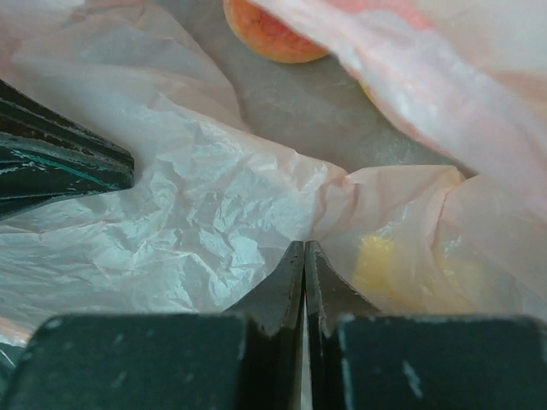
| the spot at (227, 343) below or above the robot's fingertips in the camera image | below |
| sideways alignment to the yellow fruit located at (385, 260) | right: 3 cm |
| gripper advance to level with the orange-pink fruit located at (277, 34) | 9 cm |
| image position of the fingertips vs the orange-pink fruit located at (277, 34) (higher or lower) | lower |
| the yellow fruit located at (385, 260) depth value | 15 cm |
